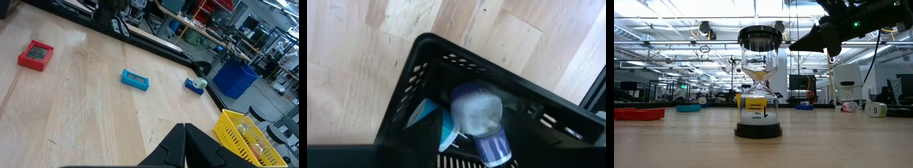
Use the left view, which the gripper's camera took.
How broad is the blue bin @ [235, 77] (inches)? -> Roughly 25.0 in.
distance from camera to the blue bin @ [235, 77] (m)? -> Roughly 2.926 m.
